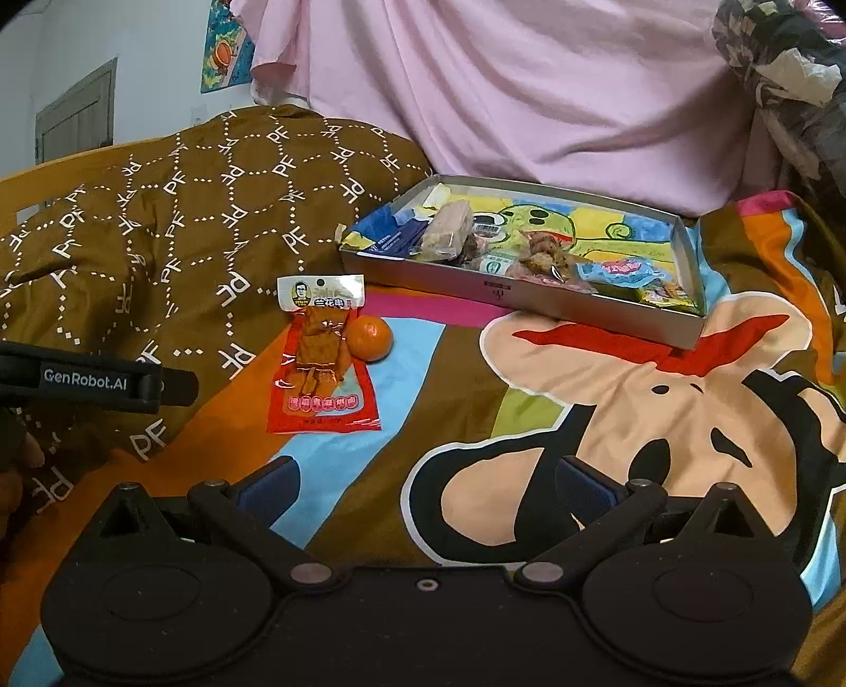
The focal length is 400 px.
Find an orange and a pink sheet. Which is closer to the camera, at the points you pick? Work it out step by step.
Orange: at (370, 338), depth ≈ 30.3 cm
Pink sheet: at (502, 95), depth ≈ 50.2 cm
Compare the depths: 30.3 < 50.2
Closer to the camera: orange
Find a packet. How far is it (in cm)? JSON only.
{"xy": [322, 364], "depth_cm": 30.1}
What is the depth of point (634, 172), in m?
0.479
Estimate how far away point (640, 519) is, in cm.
7.0
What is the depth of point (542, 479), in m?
0.225
